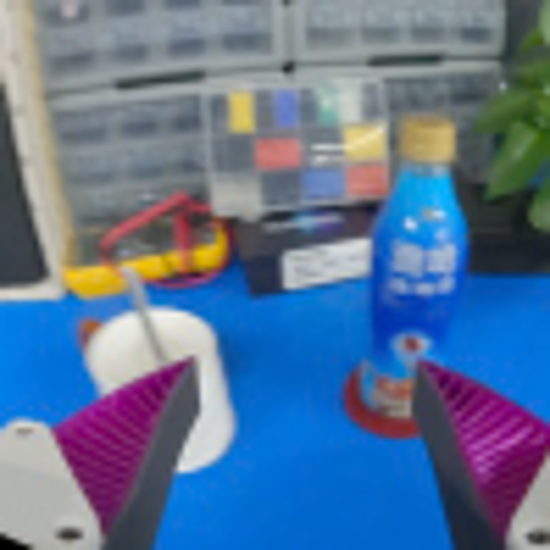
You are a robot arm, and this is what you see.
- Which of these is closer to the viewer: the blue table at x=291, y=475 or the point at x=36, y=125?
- Looks like the blue table at x=291, y=475.
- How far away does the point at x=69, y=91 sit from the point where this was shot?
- 46.5 cm or so.
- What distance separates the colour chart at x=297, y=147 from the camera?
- Roughly 49.3 cm from the viewpoint.
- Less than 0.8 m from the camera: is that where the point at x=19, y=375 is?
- yes
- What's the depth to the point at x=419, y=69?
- That's 52.1 cm.
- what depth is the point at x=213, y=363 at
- It's 29.5 cm away.
